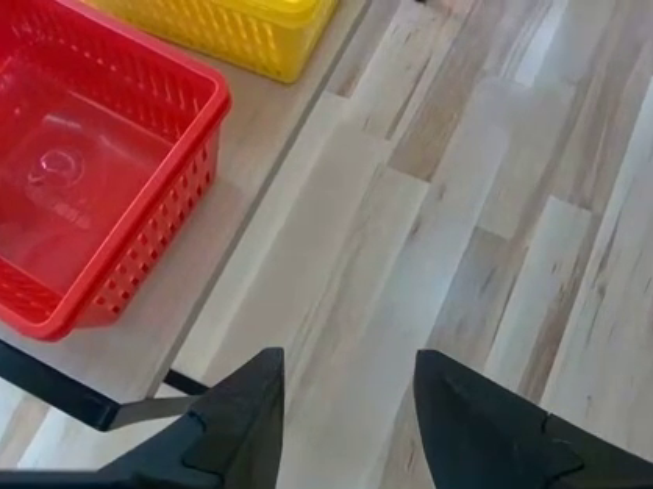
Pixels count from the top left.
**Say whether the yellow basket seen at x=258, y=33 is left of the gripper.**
yes

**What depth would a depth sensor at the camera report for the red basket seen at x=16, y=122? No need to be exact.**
250 millimeters

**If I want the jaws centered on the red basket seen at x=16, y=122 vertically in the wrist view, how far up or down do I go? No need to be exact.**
up by 47 millimeters

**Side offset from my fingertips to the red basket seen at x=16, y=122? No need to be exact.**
left by 159 millimeters

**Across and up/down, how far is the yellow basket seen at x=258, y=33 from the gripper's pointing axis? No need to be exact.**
left by 36 millimeters and up by 85 millimeters

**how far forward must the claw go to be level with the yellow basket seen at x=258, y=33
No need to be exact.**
159 millimeters

